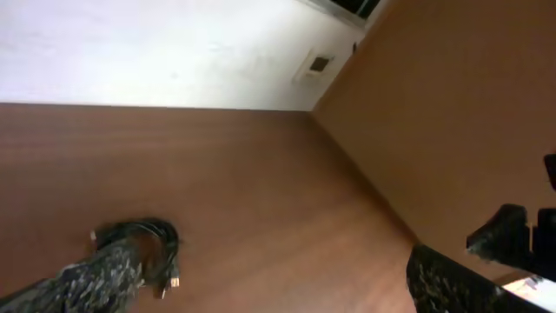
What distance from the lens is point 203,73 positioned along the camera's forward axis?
2.380 ft

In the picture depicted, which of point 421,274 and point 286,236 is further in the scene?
point 286,236

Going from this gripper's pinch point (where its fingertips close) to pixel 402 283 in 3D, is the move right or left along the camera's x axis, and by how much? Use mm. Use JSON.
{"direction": "right", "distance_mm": 337}

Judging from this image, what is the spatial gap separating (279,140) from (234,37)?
348mm

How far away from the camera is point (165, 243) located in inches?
18.20

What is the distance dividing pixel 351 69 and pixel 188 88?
25.01 inches

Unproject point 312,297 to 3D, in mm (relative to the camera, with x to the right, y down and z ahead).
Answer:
(69, 288, 575)

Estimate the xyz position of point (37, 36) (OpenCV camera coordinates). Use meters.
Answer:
(-0.402, -0.201, 0.466)

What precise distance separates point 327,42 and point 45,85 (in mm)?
752

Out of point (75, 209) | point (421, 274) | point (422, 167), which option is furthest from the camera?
point (422, 167)

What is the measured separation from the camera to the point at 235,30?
0.683 m

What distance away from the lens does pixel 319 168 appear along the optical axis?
3.075 feet

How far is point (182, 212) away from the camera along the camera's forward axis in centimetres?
55.3

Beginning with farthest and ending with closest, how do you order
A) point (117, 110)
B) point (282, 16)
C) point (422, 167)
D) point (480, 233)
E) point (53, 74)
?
point (422, 167) > point (282, 16) > point (117, 110) > point (53, 74) > point (480, 233)

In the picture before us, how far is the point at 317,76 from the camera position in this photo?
103.8 centimetres

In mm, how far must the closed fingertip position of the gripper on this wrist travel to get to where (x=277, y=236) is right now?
561

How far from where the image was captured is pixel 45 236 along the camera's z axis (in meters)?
0.407

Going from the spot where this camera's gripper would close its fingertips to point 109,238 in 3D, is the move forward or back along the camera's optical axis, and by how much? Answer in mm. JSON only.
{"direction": "forward", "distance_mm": 339}

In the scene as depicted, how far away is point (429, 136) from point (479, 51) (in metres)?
0.277

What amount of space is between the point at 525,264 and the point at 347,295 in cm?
40.7

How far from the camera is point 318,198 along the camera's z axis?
2.678 feet

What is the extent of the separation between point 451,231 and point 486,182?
0.192 m

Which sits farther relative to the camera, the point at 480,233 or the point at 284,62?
the point at 284,62

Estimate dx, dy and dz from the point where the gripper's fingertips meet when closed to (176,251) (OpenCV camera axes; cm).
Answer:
(-16.8, 12.3, 37.2)

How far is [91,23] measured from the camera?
49.6 cm

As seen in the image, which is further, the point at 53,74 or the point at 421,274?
the point at 53,74

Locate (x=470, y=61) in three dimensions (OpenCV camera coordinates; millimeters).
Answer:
(564, -282, 821)
